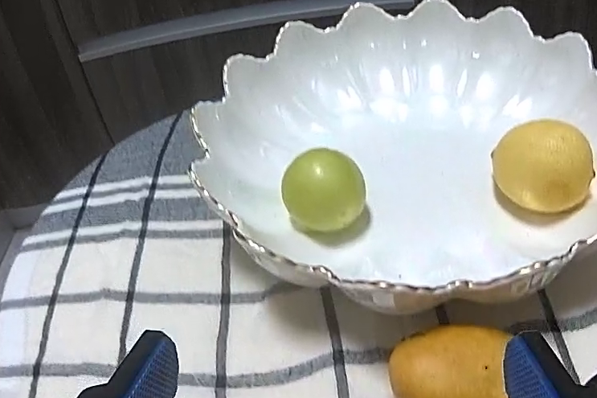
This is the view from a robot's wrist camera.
(1) If someone meant to list the mango seen at column 447, row 377 and the green fruit seen at column 323, row 190 from left to right but mistakenly went right to left, which would they name first, the green fruit seen at column 323, row 190 or the mango seen at column 447, row 377?
Solution: The mango
(2) Measuring distance in pixels from the image's bottom edge, which of the green fruit seen at column 323, row 190 or the mango seen at column 447, row 377 is farther?
Solution: The green fruit
(3) Does moving the mango seen at column 447, row 377 to the image centre require increasing its x-coordinate?
Solution: No
(4) To group a napkin with the lemon seen at column 541, row 164, which side of the photo, right or left, should it be placed on?
Solution: Right
